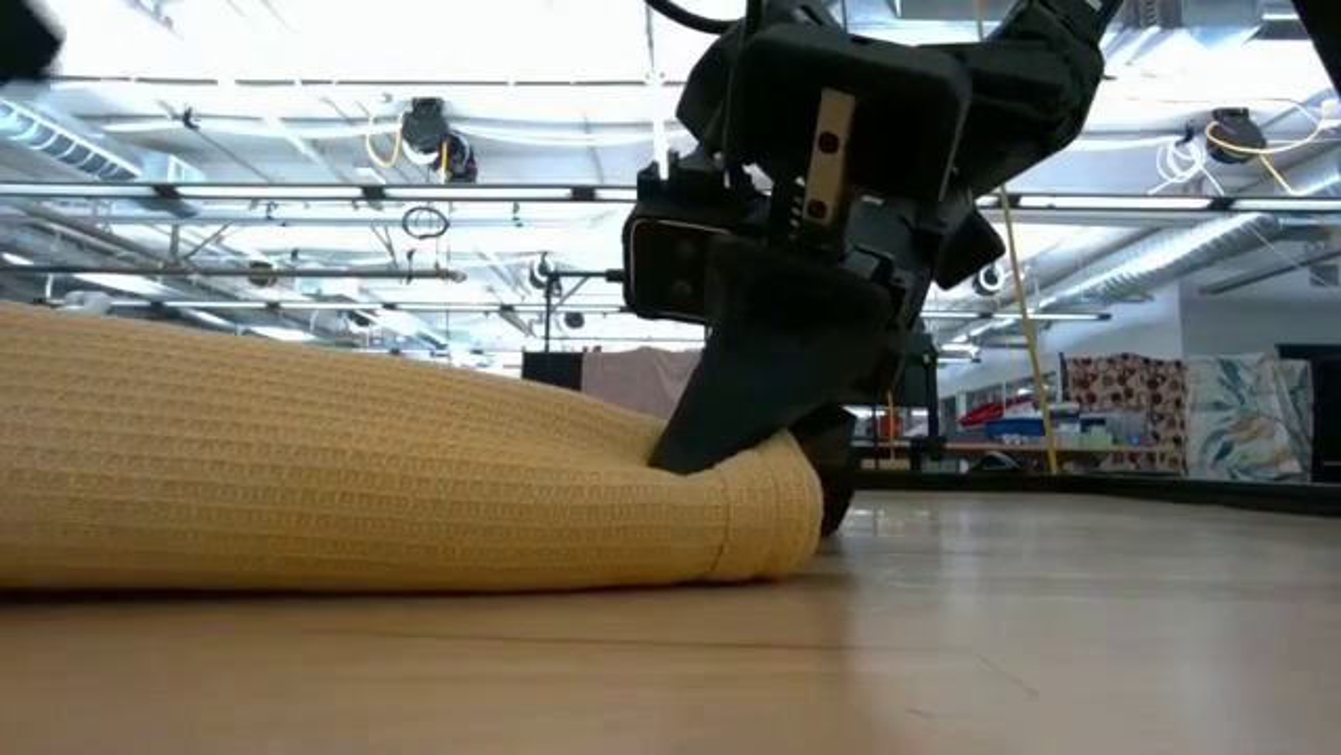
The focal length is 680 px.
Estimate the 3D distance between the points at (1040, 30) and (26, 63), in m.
0.397
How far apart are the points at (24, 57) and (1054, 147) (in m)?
0.400
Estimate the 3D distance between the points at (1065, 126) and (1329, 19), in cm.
22.4
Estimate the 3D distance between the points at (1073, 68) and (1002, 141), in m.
0.046
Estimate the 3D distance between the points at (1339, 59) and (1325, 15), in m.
0.025
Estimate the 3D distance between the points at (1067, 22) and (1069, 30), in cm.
0.9
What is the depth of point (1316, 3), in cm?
37.0
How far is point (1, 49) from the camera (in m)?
0.250
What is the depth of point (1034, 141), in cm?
29.0
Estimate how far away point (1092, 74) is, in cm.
29.3
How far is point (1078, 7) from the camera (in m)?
0.310
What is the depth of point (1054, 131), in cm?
28.8
